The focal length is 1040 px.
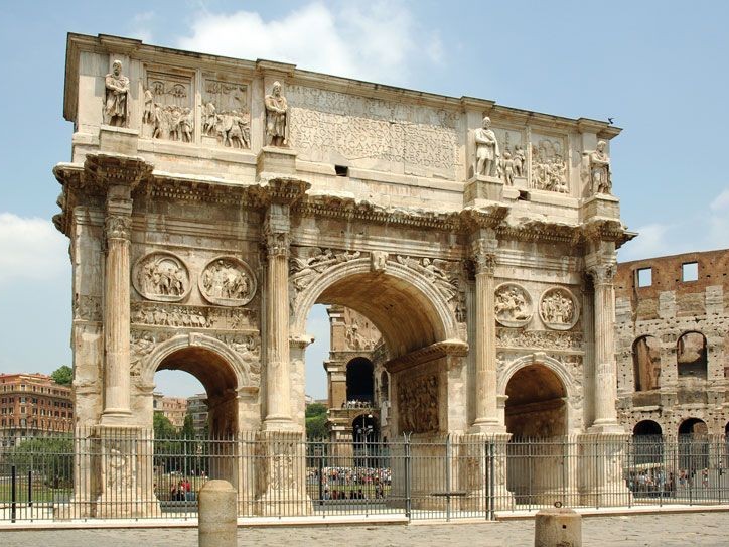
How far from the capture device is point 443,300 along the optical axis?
856 inches

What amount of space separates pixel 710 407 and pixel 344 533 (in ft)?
96.3

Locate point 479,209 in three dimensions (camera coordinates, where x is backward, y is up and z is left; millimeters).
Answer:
(-21458, 1332, -2384)

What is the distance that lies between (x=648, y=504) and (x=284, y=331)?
28.2 ft

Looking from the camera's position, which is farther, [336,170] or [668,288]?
[668,288]

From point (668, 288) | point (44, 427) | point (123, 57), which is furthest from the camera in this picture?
point (44, 427)

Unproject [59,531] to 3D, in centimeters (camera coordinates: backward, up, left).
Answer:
(-1537, -382, 451)

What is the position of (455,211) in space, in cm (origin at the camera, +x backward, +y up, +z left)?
(-2175, 131, -191)

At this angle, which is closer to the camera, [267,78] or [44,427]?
[267,78]

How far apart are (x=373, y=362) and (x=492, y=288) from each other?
27.8m

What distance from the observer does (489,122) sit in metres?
22.6

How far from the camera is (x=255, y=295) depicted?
2015 cm

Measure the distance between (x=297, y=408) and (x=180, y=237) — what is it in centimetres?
396

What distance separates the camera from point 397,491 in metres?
22.1

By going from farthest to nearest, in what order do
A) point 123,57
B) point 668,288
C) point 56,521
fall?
point 668,288, point 123,57, point 56,521

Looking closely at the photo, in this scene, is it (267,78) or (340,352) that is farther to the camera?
(340,352)

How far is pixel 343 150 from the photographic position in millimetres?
21405

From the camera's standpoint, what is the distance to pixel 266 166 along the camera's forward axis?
20.0 m

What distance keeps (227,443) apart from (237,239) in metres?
3.94

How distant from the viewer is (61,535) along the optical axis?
14.8m

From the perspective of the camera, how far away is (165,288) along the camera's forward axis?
63.8ft

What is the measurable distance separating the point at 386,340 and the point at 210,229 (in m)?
6.43

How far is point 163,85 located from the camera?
20.2 meters
